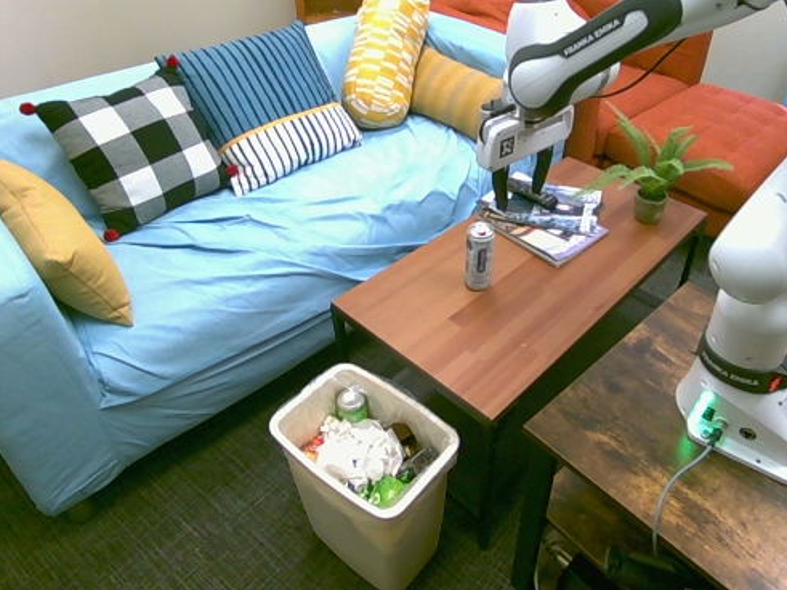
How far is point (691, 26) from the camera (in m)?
0.724
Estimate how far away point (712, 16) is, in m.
0.715
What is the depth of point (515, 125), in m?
0.993
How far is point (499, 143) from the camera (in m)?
0.986
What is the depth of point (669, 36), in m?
0.733
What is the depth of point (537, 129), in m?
1.040
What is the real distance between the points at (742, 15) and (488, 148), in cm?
39.8
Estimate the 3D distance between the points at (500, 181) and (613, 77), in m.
0.249
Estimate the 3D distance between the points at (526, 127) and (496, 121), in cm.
6.1
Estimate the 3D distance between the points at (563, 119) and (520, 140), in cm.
10.4
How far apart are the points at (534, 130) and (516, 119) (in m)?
0.053
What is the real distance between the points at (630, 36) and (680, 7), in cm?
6.1
